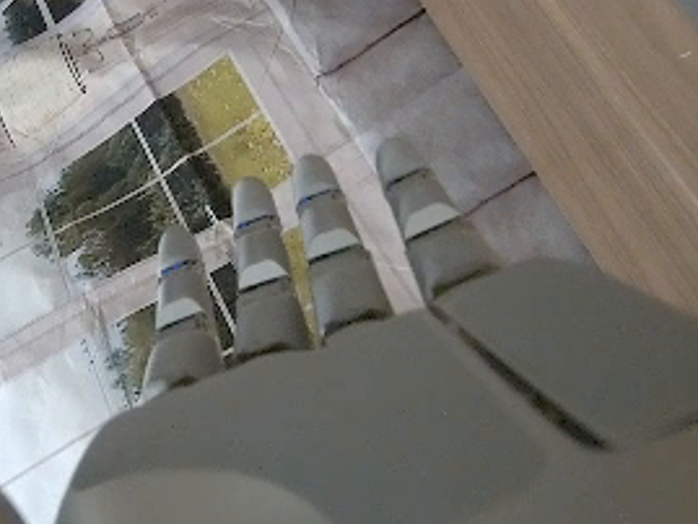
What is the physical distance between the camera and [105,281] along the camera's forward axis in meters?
0.526

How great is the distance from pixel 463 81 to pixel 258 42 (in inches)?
8.19

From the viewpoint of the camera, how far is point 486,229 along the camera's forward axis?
0.559m

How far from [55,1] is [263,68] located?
30.7 cm

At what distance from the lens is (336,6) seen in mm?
615

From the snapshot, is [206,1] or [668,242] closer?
[668,242]

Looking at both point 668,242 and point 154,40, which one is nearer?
point 668,242

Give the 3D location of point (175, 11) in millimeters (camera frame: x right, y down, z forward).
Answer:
(-199, -269, 631)

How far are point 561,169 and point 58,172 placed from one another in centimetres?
48.4

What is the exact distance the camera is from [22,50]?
631 millimetres

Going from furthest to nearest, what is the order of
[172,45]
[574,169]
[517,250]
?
[172,45] > [517,250] > [574,169]

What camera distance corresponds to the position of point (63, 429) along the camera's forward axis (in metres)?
0.479

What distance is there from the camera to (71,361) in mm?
496

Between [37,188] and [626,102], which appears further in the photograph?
[37,188]

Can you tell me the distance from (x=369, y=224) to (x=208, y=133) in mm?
188

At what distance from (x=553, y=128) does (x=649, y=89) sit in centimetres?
12.3

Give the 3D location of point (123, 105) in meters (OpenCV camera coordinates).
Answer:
(-0.249, -0.161, 0.598)

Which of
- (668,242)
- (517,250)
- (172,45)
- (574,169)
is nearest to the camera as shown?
(668,242)

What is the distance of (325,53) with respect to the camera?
0.601m

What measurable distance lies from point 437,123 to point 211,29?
0.848 feet

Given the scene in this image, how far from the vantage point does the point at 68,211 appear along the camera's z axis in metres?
0.558

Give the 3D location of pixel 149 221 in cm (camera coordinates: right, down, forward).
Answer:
(-20.2, -3.7, 55.7)

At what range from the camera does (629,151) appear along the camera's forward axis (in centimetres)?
43.1
